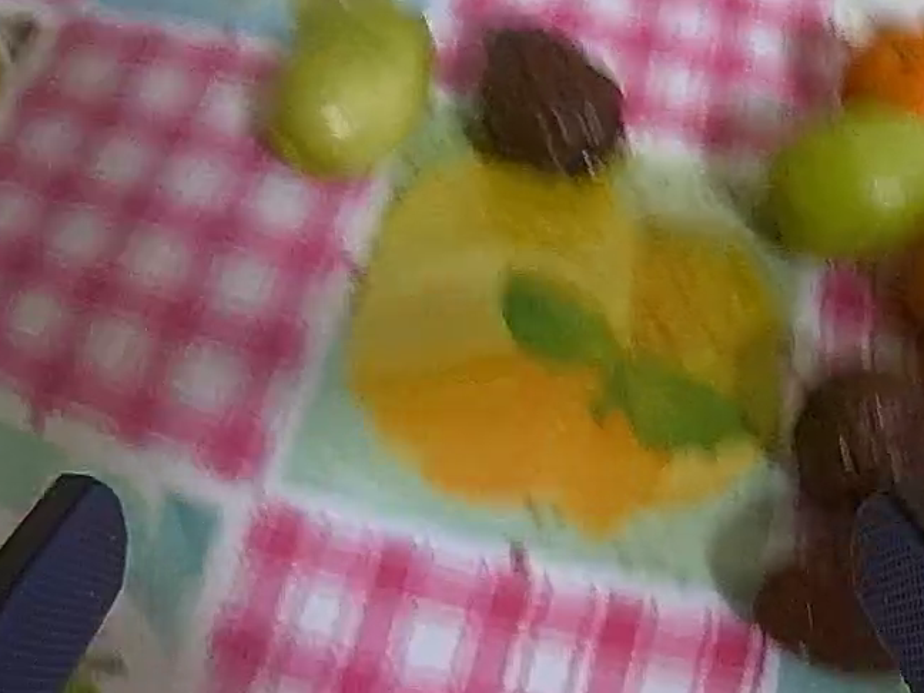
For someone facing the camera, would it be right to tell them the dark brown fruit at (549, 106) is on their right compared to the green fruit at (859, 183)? yes
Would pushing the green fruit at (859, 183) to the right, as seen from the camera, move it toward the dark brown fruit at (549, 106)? no
